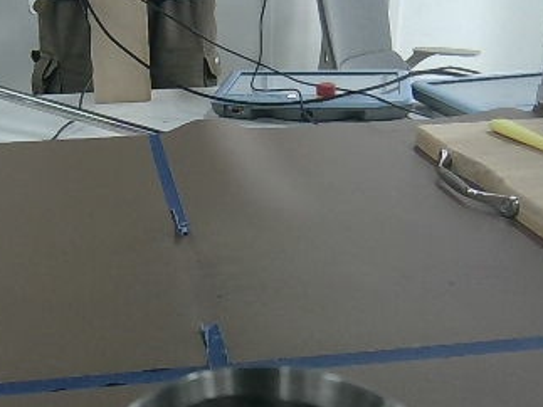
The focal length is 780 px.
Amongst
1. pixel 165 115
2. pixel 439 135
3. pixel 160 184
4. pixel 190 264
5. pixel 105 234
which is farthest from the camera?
pixel 165 115

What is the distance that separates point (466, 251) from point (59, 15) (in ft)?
4.300

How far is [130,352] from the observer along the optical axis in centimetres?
35.5

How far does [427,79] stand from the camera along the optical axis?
1279mm

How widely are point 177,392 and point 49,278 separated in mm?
232

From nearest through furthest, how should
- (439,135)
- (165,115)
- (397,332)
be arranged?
1. (397,332)
2. (439,135)
3. (165,115)

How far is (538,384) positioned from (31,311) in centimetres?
24.2

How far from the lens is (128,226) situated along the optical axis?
50.3 centimetres

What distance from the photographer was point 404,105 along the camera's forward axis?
3.789 feet

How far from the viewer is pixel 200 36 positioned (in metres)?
1.672

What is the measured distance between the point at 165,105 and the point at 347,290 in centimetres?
89.6

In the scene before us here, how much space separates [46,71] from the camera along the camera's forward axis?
5.353ft

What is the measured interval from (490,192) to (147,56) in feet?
2.718

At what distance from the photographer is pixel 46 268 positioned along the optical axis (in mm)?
440

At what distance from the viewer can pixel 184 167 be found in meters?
0.619

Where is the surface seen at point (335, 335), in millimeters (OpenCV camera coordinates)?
(30, 63, 375)

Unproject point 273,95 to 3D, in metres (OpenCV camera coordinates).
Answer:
(0.001, -0.163, 1.198)

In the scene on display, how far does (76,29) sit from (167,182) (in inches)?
43.80

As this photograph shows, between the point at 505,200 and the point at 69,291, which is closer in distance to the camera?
the point at 69,291

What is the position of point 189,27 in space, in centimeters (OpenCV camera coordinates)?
(-17.4, -36.8, 165.6)

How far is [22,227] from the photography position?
1.630ft

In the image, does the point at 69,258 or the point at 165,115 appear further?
the point at 165,115

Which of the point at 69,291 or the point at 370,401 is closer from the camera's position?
the point at 370,401
